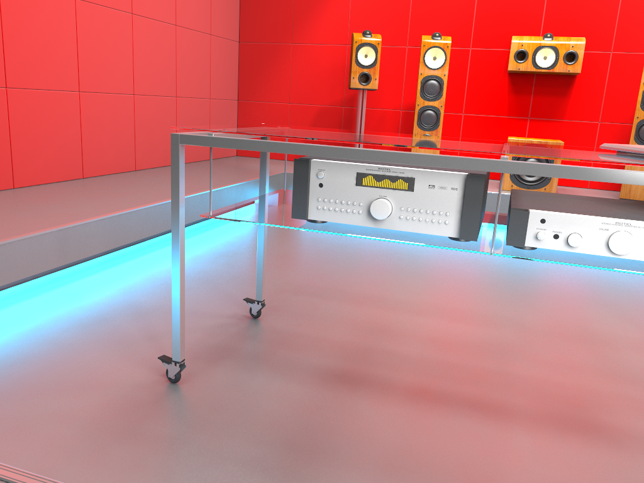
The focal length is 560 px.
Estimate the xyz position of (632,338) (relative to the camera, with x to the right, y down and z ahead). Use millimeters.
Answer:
(1132, 354, 2034)

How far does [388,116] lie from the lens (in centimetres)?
466

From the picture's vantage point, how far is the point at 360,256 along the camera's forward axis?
2.93 metres

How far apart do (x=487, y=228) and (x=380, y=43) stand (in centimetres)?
298

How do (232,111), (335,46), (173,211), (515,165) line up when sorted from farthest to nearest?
(232,111), (335,46), (173,211), (515,165)

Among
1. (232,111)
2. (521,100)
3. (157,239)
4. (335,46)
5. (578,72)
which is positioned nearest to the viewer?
(157,239)

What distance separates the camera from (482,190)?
1.18m

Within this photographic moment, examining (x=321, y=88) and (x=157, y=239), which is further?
(x=321, y=88)

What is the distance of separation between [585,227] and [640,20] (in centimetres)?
364

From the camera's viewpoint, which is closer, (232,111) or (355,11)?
(355,11)

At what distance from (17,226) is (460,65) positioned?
137 inches

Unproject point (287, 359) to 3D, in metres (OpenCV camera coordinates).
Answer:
(-0.11, 0.36, 1.71)

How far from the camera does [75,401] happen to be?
141 centimetres

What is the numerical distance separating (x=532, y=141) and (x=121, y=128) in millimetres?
2728

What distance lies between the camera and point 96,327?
6.09ft

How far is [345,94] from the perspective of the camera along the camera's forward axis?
4.73 metres

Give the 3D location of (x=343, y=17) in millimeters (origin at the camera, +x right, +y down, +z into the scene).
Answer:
(179, -1846, 4605)

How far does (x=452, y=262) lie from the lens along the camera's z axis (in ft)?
9.56

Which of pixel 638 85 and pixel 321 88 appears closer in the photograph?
pixel 638 85

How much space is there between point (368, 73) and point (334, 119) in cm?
77

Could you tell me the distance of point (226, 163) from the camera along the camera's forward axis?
456 centimetres

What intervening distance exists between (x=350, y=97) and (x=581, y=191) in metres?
1.97

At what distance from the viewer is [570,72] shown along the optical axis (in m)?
3.96
